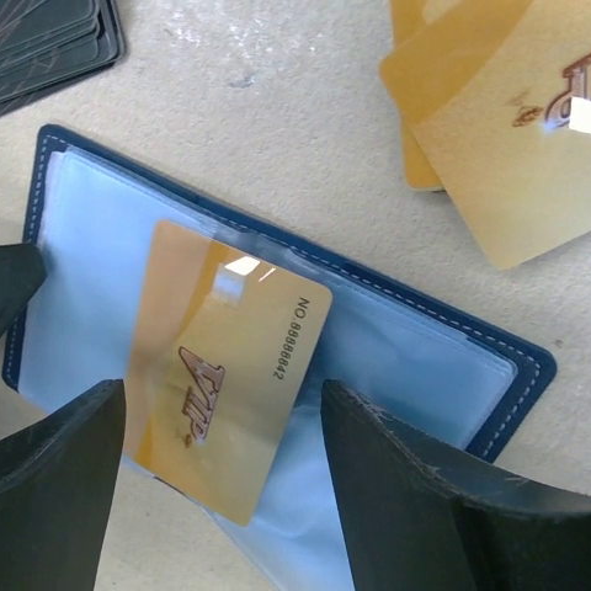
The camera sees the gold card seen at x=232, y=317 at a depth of fifteen centimetres.
